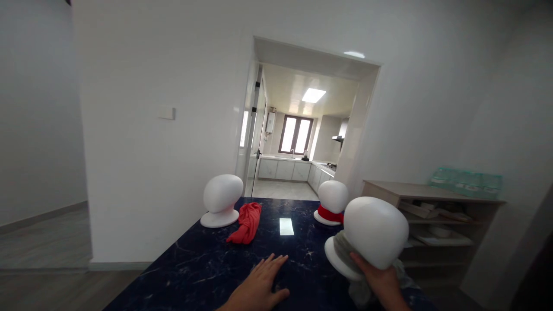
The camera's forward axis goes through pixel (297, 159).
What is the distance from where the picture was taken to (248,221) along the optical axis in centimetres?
61.9

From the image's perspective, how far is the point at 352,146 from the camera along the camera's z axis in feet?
3.49

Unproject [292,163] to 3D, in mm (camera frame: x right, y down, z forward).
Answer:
(-136, 165, 4066)

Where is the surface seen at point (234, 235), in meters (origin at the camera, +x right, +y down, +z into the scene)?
(-0.249, 0.396, 0.538)

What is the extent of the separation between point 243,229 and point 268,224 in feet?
0.48

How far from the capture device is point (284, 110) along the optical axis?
339.0 cm

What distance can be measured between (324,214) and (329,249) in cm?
28.6

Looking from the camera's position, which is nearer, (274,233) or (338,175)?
(274,233)

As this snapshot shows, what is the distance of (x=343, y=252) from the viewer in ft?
1.36

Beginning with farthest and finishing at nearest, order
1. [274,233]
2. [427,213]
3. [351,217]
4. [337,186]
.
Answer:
1. [427,213]
2. [337,186]
3. [274,233]
4. [351,217]

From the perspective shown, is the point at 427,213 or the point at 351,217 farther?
the point at 427,213

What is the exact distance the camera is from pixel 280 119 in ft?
11.93

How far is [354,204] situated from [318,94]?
221.3 centimetres

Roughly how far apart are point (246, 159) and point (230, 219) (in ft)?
2.27

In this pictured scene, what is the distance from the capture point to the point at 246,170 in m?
1.22

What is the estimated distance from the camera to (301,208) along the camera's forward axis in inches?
35.42

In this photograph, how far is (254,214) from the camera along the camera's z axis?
688mm

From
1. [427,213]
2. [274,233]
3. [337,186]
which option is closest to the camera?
[274,233]

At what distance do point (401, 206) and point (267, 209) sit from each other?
100.7 cm

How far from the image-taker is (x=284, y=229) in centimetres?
305.3

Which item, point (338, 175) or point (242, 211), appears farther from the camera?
point (338, 175)

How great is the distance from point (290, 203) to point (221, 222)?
453 millimetres

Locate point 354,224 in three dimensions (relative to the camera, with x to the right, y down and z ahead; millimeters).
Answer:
(170, 256, 406)
